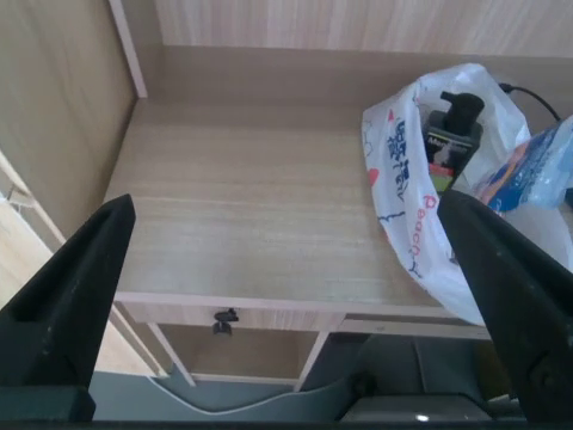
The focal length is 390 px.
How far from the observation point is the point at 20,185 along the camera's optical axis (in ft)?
1.142

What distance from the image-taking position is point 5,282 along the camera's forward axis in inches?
19.52

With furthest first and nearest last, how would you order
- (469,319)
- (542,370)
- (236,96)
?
(236,96), (469,319), (542,370)

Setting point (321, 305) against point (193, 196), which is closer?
point (321, 305)

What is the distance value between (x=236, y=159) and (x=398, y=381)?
79.0cm

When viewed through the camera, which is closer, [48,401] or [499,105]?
[48,401]

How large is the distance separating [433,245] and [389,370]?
0.775 m

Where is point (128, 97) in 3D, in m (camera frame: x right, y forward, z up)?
(-0.233, 0.562, 0.172)

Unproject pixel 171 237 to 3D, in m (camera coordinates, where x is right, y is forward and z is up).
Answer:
(-0.136, 0.450, -0.026)

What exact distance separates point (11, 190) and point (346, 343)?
3.006ft

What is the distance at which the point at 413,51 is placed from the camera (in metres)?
0.689

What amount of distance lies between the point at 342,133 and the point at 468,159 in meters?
0.172

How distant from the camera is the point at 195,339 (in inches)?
36.50

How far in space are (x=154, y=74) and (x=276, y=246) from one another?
35.7 centimetres

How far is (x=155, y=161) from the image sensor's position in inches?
20.19

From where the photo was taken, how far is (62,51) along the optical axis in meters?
0.391

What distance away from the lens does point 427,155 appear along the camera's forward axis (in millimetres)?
481

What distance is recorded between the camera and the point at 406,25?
0.652 meters

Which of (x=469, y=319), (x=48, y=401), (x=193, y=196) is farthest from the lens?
(x=193, y=196)

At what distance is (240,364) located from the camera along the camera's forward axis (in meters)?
0.916

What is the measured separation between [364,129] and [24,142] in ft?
1.348

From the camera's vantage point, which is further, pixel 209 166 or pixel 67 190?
pixel 209 166

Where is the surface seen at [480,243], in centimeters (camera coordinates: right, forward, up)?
(5.2, 11.4, -0.8)
